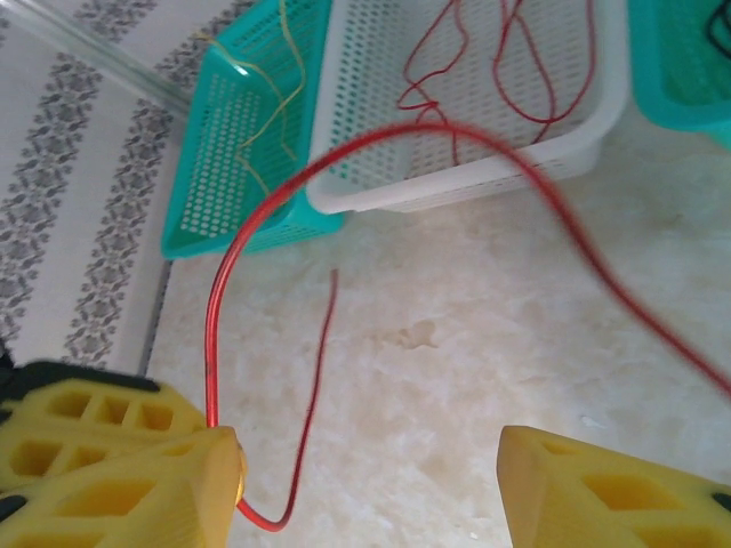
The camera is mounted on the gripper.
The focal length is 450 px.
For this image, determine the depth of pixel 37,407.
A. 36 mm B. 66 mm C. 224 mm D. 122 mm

D

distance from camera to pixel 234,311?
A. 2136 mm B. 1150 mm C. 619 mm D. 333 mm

C

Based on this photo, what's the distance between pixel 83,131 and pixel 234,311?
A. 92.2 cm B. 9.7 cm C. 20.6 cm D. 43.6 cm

D

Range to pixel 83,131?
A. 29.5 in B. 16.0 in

A

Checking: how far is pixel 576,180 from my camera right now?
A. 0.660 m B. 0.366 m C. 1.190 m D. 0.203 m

B

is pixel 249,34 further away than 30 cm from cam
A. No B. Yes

B

